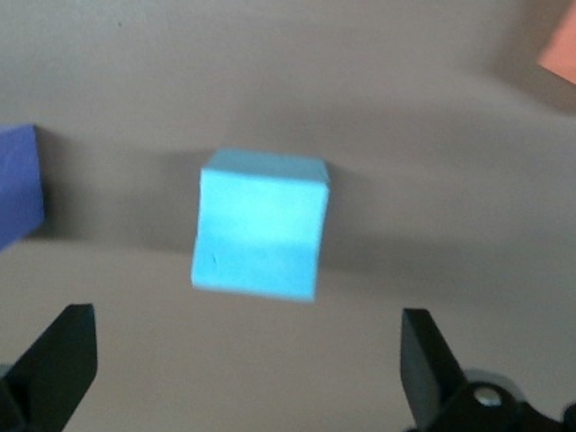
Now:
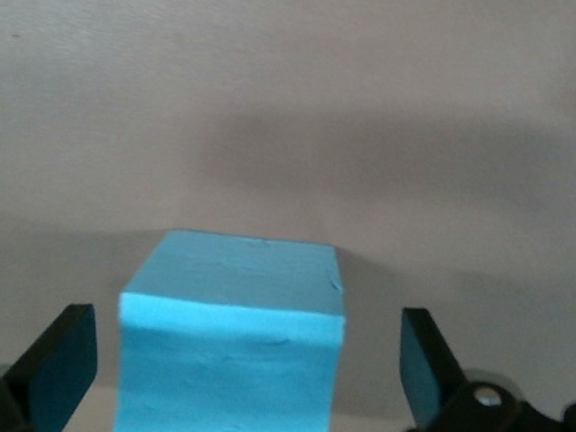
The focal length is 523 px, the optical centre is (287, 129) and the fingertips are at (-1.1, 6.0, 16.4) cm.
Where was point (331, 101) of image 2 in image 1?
[323, 68]
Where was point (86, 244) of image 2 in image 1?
[166, 158]
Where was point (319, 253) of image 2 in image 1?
[315, 162]
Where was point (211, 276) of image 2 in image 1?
[251, 167]
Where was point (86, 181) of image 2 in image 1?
[166, 117]
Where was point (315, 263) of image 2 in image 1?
[312, 166]
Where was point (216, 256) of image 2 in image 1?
[251, 160]
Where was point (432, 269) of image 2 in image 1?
[389, 176]
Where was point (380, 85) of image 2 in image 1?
[355, 58]
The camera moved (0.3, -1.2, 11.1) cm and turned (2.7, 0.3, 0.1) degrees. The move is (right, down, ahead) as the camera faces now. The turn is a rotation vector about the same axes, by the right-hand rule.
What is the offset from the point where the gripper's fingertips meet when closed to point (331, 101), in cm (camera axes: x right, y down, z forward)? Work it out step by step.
In image 1: (323, 68)
Lens distortion: small
With the camera's turn undone = (323, 68) rotated by (-2.7, -0.3, -0.1) degrees = (320, 93)
Disparity in x = 320 - 331 = -11 px
Pixels from centre = 320 - 287 = 33 px
Depth = (focal length × move right - pixels from centre × move ahead) / disparity = (523 × 0.3 - 33 × 11.1) / (-11) = (156.9 - 366.3) / (-11) = -209.4 / (-11) = 19.0 cm
Right of the camera = (x - centre x) × depth / focal length = (331 - 287) × 19.0 / 523 = 1.6 cm
Down from the camera = (y - centre y) × depth / focal length = (101 - 129) × 19.0 / 523 = -1.0 cm
Offset = (right, down, depth) - fingertips = (1.6, -1.0, 19.0) - (-1.1, 6.0, 16.4) = (2.7, -7.0, 2.6) cm
Is that point where the fingertips would close? no
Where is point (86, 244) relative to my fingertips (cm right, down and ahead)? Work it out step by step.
In image 1: (166, 158)
Lens distortion: small
With the camera's turn undone = (166, 158) rotated by (-2.7, -0.3, -0.1) degrees = (163, 183)
Disparity in x = 163 - 86 = 77 px
Pixels from centre = 163 - 287 = -124 px
Depth = (focal length × move right - pixels from centre × move ahead) / disparity = (523 × 0.3 - (-124) × 11.1) / 77 = (156.9 - (-1376.4)) / 77 = 1533.3 / 77 = 19.9 cm
Right of the camera = (x - centre x) × depth / focal length = (86 - 287) × 19.9 / 523 = -7.6 cm
Down from the camera = (y - centre y) × depth / focal length = (244 - 129) × 19.9 / 523 = 4.4 cm
Offset = (right, down, depth) - fingertips = (-7.6, 4.4, 19.9) - (-1.1, 6.0, 16.4) = (-6.5, -1.6, 3.5) cm
Is that point where the fingertips would close? no
